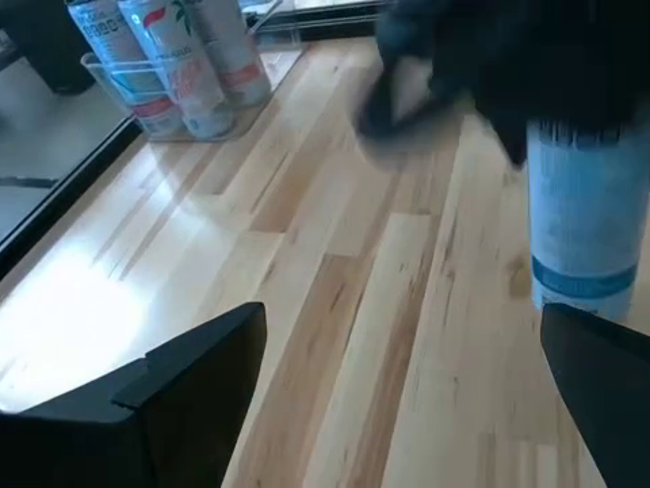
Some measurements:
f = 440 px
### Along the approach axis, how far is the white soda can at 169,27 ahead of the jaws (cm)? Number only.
37.6

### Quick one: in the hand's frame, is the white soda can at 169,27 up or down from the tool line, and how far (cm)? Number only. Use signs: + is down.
-11.3

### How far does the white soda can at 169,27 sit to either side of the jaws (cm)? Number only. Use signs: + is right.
-20.8

